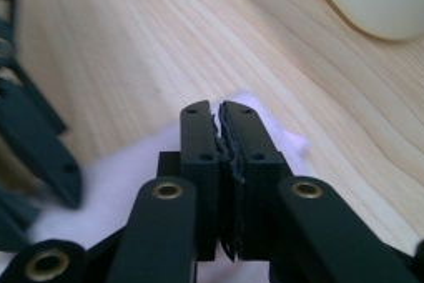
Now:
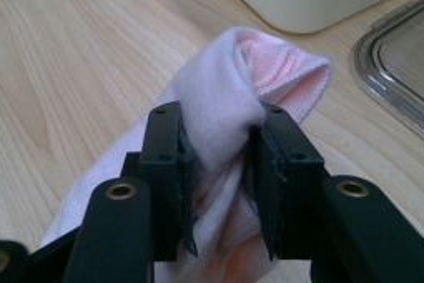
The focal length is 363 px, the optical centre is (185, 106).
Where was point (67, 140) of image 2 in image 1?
[101, 139]
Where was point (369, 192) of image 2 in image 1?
on the gripper
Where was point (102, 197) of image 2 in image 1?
on the gripper
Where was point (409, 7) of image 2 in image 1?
out of view
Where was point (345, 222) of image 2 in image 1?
on the gripper
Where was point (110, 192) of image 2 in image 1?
on the gripper
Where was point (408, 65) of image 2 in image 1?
out of view
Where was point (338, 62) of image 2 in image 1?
out of view
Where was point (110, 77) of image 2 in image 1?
[157, 61]
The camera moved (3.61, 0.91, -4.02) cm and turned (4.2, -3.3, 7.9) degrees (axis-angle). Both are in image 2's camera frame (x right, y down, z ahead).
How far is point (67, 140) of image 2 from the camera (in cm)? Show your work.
Match in image 1: (101, 139)
Lens distortion: small
With the camera's turn undone = (101, 139) rotated by (-4.2, 3.3, -7.9) degrees = (129, 175)
Parallax in x = 129 - 67 = 62 px
Pixels from centre = 129 - 185 = -56 px
Depth = (focal length * move right - pixels from centre * move ahead) / parallax = (363 * 3.61 - (-56) * (-4.02)) / 62 = (1310.43 - 225.12) / 62 = 1085.31 / 62 = 17.5 cm
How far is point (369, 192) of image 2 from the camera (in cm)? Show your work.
Match in image 1: it moves with the camera, so can't triangulate
Depth ≈ 6.6 cm
